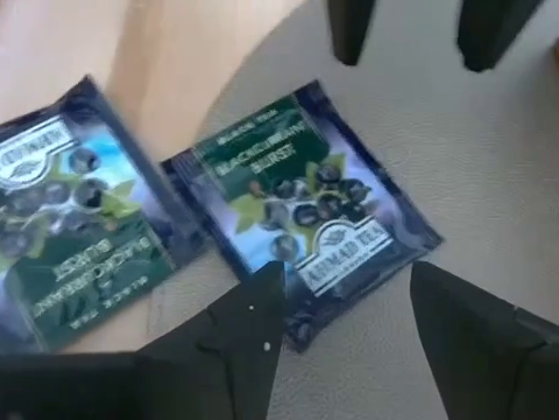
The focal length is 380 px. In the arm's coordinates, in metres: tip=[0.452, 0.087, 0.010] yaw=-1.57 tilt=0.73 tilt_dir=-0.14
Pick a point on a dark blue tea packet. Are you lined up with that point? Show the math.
Dark blue tea packet: pixel (298, 202)
Spot straight below the gripper: (345, 284)
Gap right in the picture ≈ -0.016 m
Gap up in the picture ≈ 0.028 m
Picture right, in the arm's axes = (cos(yaw), sin(yaw)) = (cos(-1.57), sin(-1.57)) = (0.001, -1.000)
Picture up, in the arm's axes = (-sin(yaw), cos(yaw)) = (1.000, 0.001)
Move = gap right × picture right + gap up × picture up = -0.016 × (0.001, -1.000) + 0.028 × (1.000, 0.001) = (0.028, 0.016) m
Goal = tip + move = (0.452, 0.087) + (0.028, 0.016) = (0.480, 0.103) m
Distance to move = √(0.028² + 0.016²) = 0.032 m
Lined up (within 0.02 m)? 0.032 ≥ 0.02, so no
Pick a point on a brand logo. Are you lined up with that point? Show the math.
Brand logo: pixel (13, 165)
Spot straight below the gripper: (345, 284)
Gap right in the picture ≈ -0.107 m
Gap up in the picture ≈ 0.035 m
Picture right, in the arm's axes = (cos(yaw), sin(yaw)) = (cos(-1.57), sin(-1.57)) = (0.001, -1.000)
Picture up, in the arm's axes = (-sin(yaw), cos(yaw)) = (1.000, 0.001)
Move = gap right × picture right + gap up × picture up = -0.107 × (0.001, -1.000) + 0.035 × (1.000, 0.001) = (0.035, 0.107) m
Goal = tip + move = (0.452, 0.087) + (0.035, 0.107) = (0.487, 0.194) m
Distance to move = √(0.035² + 0.107²) = 0.113 m
Lined up (within 0.02 m)? 0.113 ≥ 0.02, so no
